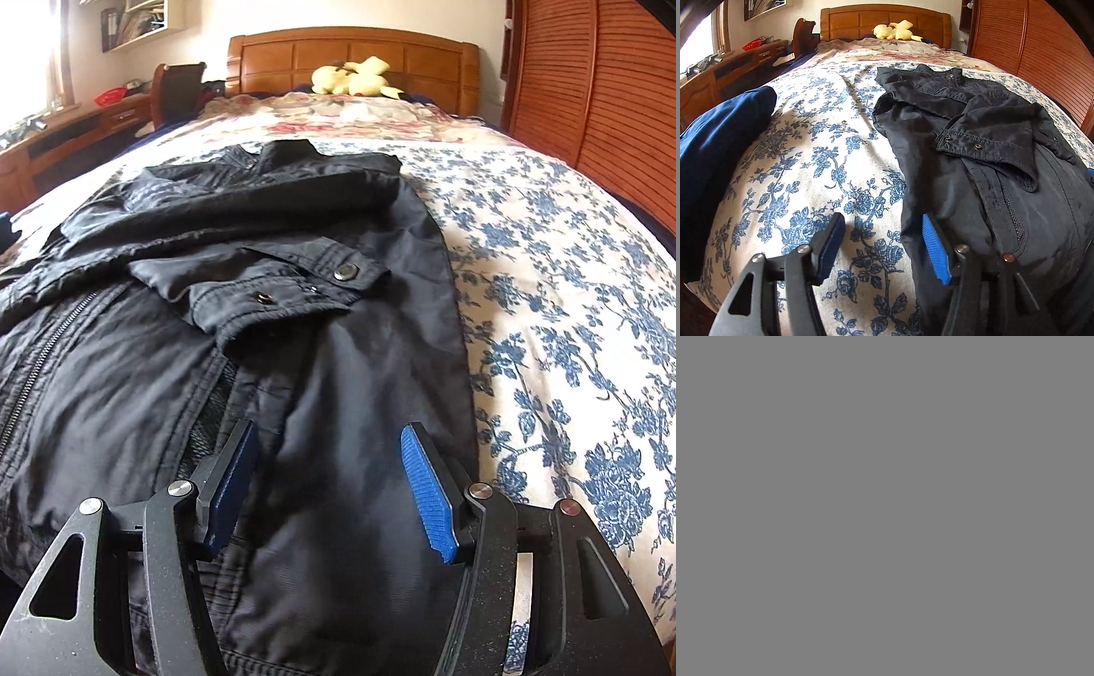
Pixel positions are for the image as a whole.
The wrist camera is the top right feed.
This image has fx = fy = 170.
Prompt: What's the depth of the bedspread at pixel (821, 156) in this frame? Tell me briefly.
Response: The camera is 7.2 inches from the bedspread at pixel (821, 156).

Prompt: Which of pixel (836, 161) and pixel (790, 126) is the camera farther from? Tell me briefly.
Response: Pixel (790, 126) is farther.

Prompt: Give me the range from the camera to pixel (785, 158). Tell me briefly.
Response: It's about 7.1 inches away.

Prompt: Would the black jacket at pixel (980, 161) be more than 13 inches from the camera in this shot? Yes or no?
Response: No

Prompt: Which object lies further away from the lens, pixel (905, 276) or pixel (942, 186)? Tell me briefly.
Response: The farther one is pixel (942, 186).

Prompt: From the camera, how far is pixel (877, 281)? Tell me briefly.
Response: 3.4 inches from the camera.

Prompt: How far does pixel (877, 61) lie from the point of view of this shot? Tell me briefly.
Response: Estimated at 24.8 inches.

